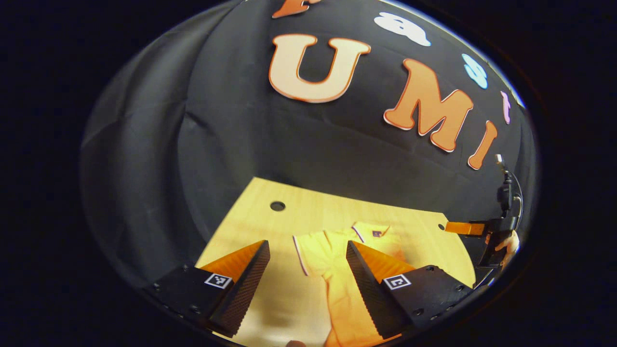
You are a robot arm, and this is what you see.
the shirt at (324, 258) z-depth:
397 mm
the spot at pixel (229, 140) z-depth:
524 mm
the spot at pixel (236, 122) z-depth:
508 mm
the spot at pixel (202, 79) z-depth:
335 mm
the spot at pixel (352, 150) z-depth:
543 mm
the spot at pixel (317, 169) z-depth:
618 mm
